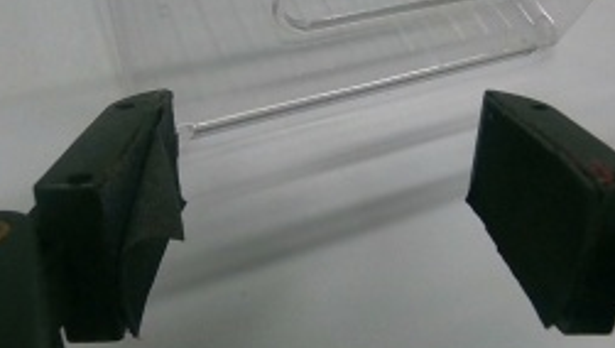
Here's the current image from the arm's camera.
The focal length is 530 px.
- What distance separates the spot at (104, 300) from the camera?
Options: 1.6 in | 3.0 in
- 3.0 in
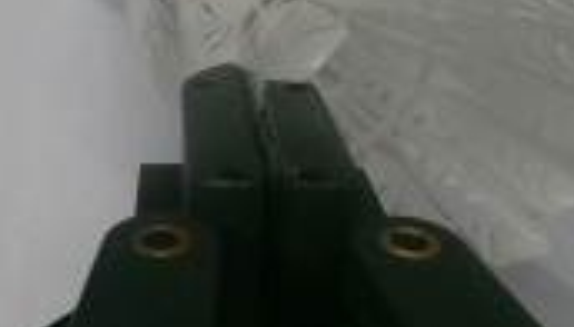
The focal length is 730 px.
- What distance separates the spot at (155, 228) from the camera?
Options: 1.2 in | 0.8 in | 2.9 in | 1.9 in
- 2.9 in
